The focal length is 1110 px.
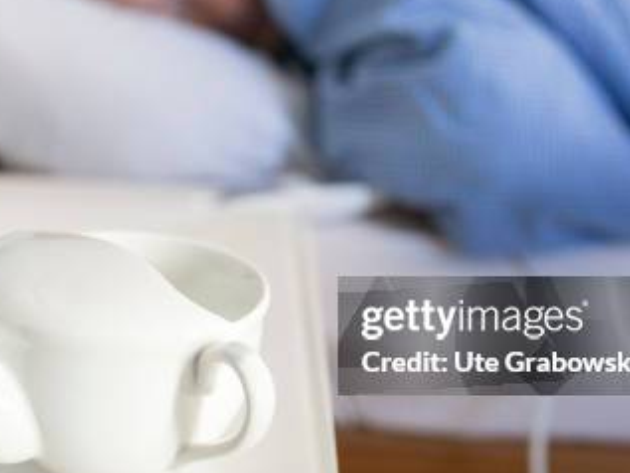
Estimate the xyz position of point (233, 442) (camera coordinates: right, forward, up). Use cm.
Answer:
(-2, 28, -5)

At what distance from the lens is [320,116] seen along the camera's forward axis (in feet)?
2.38

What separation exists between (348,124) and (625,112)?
17 centimetres

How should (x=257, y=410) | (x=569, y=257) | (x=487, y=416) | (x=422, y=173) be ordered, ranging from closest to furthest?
(x=257, y=410) < (x=487, y=416) < (x=569, y=257) < (x=422, y=173)

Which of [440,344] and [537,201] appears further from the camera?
[537,201]

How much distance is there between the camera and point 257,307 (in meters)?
0.29

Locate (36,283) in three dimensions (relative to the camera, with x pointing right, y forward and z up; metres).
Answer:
(-0.07, 0.27, -0.01)

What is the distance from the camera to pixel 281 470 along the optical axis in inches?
11.9

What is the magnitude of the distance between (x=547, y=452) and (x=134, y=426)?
0.14 metres

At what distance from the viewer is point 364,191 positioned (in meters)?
0.66

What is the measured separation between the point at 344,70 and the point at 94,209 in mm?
328

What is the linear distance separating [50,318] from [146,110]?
42 centimetres

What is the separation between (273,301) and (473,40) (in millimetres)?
357

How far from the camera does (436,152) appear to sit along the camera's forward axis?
0.63 meters

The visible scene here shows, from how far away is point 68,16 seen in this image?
698 millimetres

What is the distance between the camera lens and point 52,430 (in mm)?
273

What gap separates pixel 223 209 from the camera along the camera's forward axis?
490 millimetres

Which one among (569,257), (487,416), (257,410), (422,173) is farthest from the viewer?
(422,173)

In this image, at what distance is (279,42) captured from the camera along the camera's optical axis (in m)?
0.84

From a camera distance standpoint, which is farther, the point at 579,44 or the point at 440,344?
the point at 579,44

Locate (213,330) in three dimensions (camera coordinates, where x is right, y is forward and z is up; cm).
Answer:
(-2, 27, -2)
